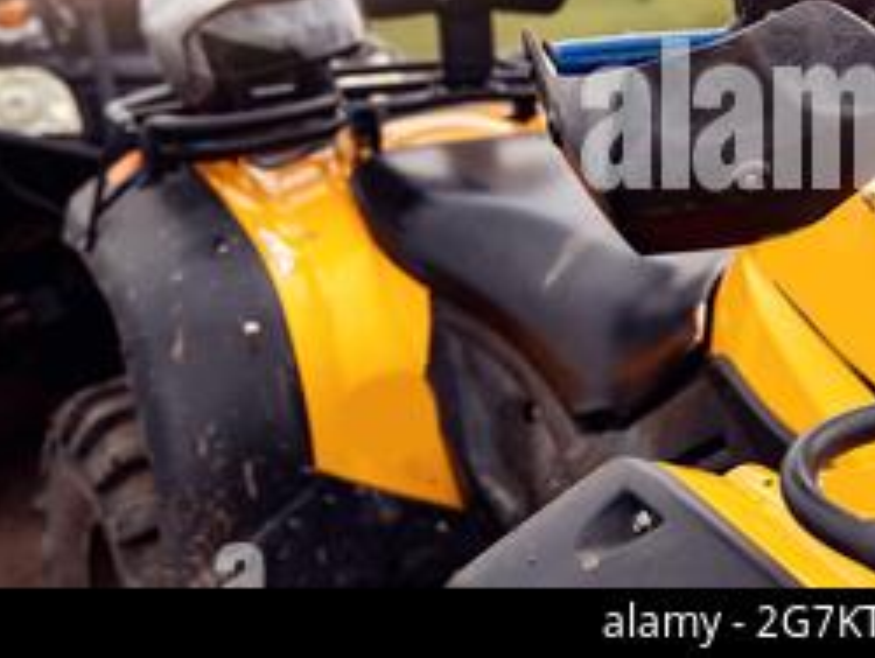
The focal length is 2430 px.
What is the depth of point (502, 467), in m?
2.983
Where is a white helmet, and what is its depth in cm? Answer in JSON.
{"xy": [250, 12], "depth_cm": 334.0}
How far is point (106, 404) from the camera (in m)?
3.443
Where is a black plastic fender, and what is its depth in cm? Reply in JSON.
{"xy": [239, 404], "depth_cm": 303.5}
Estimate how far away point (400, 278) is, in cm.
308.4
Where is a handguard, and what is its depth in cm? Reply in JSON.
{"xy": [757, 127], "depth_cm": 188.0}
